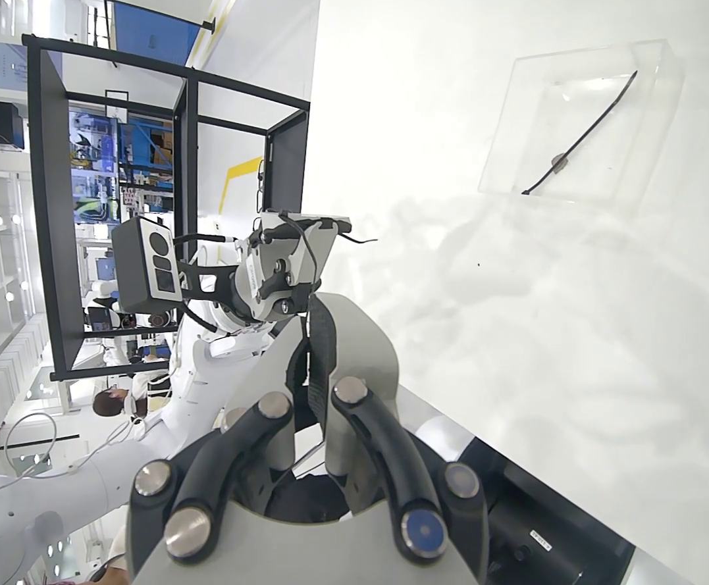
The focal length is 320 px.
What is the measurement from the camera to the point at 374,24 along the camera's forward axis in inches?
16.25

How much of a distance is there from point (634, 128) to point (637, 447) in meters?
0.212

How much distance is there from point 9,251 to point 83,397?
2.280m

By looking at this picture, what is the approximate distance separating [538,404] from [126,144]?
5242 millimetres

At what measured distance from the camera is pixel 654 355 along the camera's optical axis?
0.676 feet

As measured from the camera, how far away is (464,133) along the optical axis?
31.5cm

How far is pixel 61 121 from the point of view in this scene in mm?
738

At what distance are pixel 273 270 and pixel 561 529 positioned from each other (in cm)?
64.6

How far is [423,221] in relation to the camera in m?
0.361

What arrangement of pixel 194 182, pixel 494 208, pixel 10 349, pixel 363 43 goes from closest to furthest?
pixel 494 208 < pixel 363 43 < pixel 194 182 < pixel 10 349

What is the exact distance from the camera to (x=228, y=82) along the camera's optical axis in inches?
30.45

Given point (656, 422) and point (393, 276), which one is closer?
point (656, 422)

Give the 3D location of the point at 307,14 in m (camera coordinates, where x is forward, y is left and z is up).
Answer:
(1.847, 0.283, 1.703)

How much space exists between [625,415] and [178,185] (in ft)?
3.910

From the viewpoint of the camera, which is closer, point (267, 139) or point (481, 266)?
point (481, 266)

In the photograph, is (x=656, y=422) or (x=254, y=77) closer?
(x=656, y=422)

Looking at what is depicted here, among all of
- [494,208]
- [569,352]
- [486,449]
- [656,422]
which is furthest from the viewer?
[486,449]

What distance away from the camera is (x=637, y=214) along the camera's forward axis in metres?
0.212

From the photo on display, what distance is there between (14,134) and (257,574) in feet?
15.315

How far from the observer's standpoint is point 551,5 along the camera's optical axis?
0.793ft

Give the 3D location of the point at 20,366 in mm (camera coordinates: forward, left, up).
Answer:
(3467, 4388, -983)

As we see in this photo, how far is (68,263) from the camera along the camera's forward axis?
759mm

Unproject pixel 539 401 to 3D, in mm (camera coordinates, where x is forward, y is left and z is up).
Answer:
(265, -150, -91)
